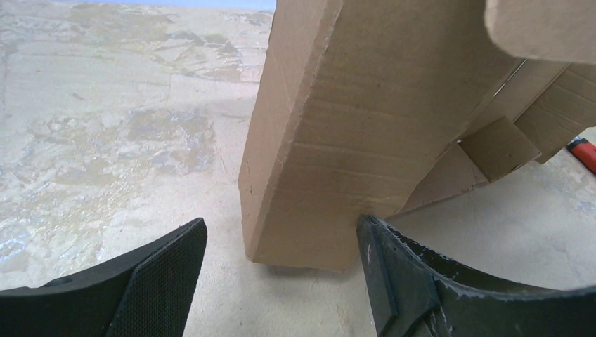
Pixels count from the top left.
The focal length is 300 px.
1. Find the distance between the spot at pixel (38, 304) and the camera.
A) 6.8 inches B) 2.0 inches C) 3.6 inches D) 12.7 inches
B
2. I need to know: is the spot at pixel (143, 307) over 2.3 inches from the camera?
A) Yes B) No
A
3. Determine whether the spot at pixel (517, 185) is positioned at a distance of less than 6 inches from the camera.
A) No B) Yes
A
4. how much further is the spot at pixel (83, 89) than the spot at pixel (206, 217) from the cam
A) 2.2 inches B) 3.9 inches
A
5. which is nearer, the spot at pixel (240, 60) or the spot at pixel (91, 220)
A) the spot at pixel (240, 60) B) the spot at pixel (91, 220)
B
